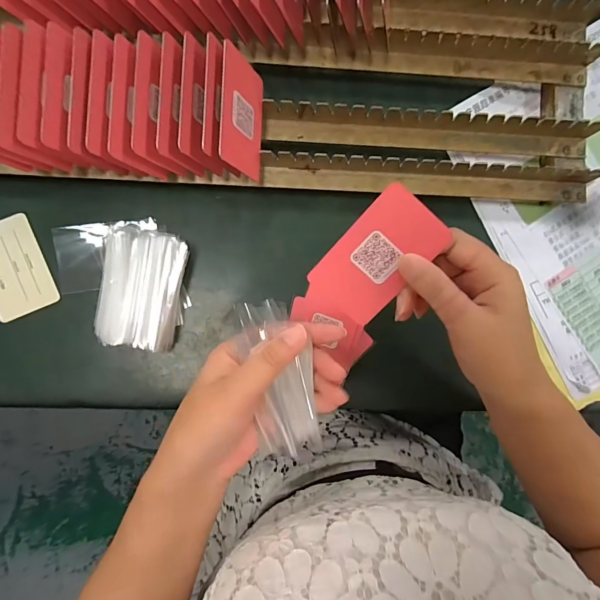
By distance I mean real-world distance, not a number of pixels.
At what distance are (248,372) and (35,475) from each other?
3.707 feet

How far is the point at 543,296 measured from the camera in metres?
0.356

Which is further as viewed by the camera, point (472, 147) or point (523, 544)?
point (472, 147)

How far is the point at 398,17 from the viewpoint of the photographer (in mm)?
335

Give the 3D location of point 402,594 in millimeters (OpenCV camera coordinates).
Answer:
(58, 167, 210)

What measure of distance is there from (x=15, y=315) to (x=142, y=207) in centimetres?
14.3

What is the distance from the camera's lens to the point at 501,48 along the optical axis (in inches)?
12.82

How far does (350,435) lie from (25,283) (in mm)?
352

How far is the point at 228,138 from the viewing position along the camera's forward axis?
0.264 m

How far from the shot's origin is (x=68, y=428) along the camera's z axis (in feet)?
3.423

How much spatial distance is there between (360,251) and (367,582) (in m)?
0.197

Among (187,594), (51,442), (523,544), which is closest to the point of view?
(523,544)

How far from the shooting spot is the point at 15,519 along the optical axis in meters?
1.018

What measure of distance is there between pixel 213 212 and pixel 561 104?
338 mm

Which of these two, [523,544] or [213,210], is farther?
[213,210]

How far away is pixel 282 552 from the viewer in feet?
0.739

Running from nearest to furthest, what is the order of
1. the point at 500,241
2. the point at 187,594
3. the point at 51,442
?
1. the point at 187,594
2. the point at 500,241
3. the point at 51,442

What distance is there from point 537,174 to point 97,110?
351 mm

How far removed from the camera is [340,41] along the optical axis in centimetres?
32.7

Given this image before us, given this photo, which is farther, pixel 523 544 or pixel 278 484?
pixel 278 484

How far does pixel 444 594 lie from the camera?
20.9 centimetres

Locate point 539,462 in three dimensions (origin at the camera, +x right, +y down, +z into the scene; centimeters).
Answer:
(18.0, 12.2, 28.0)

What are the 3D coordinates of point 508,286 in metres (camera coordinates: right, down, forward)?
(0.130, -0.009, 0.232)
